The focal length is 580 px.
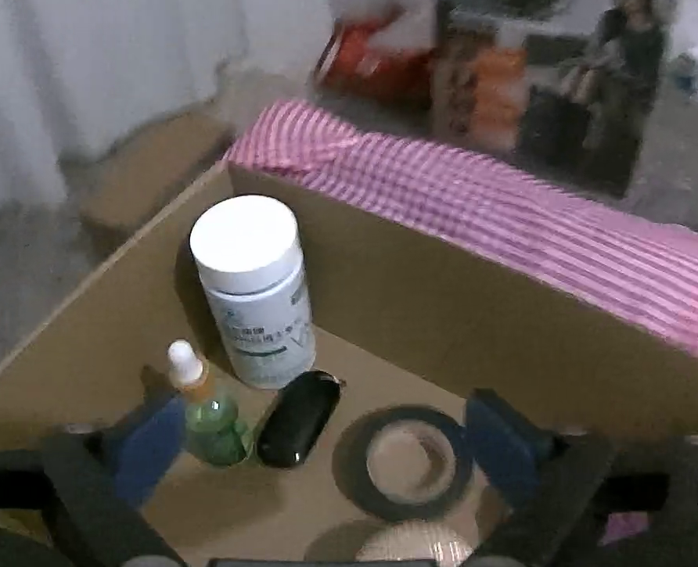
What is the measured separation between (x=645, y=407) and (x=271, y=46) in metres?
1.411

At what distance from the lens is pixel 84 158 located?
3.963 feet

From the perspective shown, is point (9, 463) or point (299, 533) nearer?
point (9, 463)

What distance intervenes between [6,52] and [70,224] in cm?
39.2

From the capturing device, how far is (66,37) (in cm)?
103.4

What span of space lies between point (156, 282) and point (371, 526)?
0.595ft

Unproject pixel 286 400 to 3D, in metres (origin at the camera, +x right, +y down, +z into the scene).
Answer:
(-0.037, 0.069, 0.343)

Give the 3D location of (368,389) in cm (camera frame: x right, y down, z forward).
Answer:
(1.2, 6.5, 35.9)

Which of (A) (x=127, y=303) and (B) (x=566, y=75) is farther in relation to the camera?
(B) (x=566, y=75)

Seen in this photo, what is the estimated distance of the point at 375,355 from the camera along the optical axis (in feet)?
1.225

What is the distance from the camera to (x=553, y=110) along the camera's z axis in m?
1.049

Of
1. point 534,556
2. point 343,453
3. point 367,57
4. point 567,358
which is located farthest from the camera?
point 367,57

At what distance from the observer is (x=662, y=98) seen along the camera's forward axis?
4.368 ft

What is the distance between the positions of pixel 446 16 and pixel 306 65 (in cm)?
52.2

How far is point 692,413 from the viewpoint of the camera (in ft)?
0.815

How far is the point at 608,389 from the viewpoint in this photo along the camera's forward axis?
274 millimetres

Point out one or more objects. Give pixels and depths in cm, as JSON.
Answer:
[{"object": "black oval case", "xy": [298, 431], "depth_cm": 33.3}]

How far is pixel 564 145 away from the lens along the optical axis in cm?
108.5
